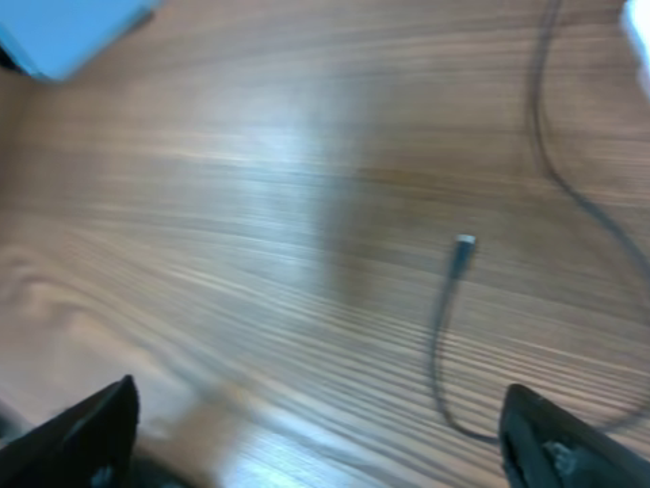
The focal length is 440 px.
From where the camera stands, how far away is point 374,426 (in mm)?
390

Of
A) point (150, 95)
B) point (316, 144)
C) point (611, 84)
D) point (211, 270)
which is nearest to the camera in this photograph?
point (611, 84)

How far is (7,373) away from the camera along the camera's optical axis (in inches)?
26.46

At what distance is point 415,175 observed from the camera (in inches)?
16.51

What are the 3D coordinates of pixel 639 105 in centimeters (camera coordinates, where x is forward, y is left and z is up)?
(34.3, -24.6, 10.9)

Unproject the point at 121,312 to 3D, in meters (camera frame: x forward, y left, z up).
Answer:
(0.574, 0.269, -0.090)

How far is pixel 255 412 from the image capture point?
450 mm

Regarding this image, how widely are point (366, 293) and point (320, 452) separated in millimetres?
154

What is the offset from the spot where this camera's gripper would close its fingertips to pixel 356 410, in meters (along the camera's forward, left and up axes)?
(0.306, -0.030, -0.117)

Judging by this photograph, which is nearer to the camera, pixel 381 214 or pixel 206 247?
pixel 381 214

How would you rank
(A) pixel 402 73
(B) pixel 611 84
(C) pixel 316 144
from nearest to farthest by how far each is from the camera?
(B) pixel 611 84 < (A) pixel 402 73 < (C) pixel 316 144

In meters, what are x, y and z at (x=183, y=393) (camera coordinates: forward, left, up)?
(0.499, 0.162, -0.171)

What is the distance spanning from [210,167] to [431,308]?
1.068 feet

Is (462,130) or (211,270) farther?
(211,270)

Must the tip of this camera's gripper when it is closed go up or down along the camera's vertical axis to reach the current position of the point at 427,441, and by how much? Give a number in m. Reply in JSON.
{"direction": "down", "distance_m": 0.130}

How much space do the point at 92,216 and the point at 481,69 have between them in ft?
1.83

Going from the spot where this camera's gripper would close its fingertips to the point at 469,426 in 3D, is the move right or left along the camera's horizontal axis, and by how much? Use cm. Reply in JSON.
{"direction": "right", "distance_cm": 11.8}

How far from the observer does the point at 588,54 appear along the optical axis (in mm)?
368

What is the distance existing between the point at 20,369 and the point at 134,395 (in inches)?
28.36

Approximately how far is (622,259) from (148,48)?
0.68m

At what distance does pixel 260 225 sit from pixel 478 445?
0.30 m

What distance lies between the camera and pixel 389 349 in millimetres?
398

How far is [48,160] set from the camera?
73.5 centimetres

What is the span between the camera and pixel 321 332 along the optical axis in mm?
433

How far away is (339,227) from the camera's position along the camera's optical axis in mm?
447

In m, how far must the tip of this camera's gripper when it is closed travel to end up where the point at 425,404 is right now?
0.31

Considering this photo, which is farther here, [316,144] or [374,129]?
[316,144]
